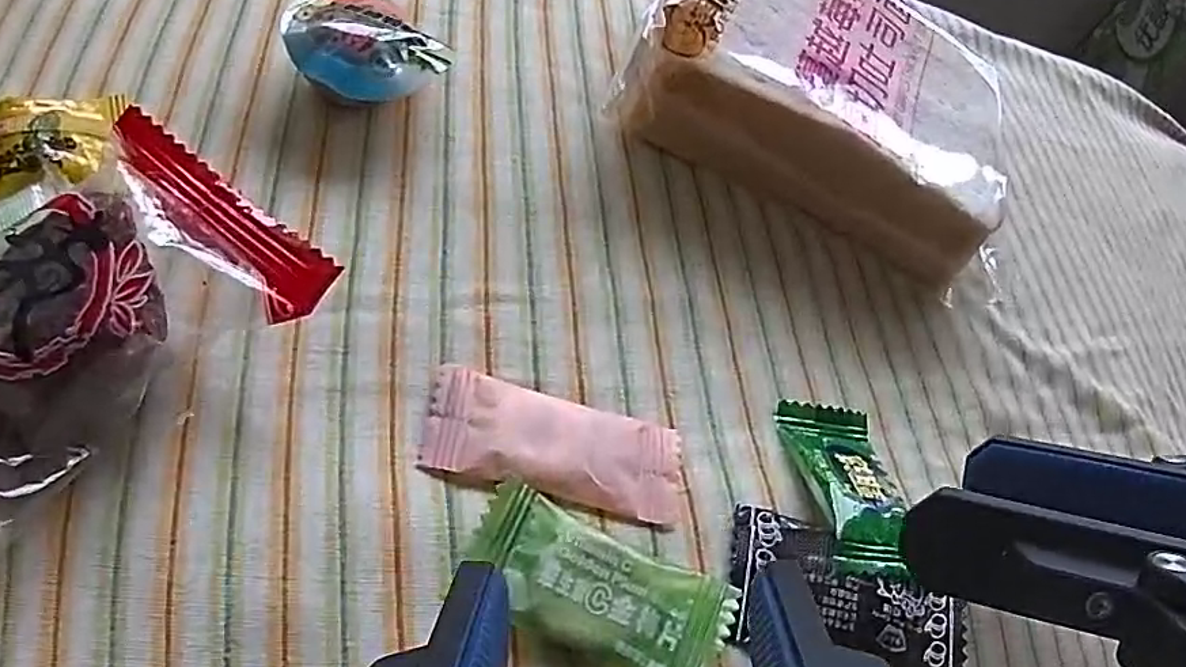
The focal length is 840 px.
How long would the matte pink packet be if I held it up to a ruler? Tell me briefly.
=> Measured along its longest side, the matte pink packet is about 0.050 m.
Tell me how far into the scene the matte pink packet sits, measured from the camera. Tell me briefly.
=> The distance from the camera to the matte pink packet is 0.149 m.
